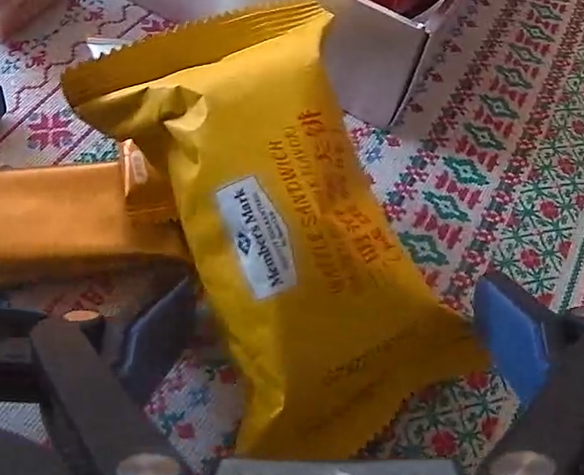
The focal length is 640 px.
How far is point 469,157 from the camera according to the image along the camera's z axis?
0.21m

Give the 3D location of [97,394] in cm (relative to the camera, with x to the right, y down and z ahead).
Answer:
(-2.4, 2.0, 7.5)

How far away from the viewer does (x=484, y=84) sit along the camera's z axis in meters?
0.23

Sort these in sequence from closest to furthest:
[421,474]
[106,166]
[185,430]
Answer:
[421,474] < [185,430] < [106,166]

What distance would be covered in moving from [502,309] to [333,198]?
4.1 cm

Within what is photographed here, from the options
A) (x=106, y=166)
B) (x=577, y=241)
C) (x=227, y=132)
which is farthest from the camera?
(x=577, y=241)

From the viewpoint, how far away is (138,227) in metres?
0.17

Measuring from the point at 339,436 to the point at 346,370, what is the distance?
0.02m

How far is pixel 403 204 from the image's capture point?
195 millimetres

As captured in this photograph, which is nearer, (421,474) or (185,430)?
(421,474)

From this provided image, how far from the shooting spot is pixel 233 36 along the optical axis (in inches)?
6.08

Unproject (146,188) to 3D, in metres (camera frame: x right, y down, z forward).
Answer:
(-0.038, -0.012, 0.164)

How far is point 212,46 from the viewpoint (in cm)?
15.2

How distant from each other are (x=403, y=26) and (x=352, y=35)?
18 millimetres

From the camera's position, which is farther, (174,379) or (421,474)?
(174,379)

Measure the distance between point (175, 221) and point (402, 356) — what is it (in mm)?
70

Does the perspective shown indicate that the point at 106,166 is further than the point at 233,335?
Yes

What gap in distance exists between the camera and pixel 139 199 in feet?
0.54

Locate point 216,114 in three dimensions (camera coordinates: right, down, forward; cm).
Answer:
(-1.6, -2.5, 12.9)

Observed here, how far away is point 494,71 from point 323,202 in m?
0.14

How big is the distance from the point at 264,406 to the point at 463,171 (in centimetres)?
11.1

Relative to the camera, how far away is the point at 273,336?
0.13 meters

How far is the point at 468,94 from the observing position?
8.77 inches
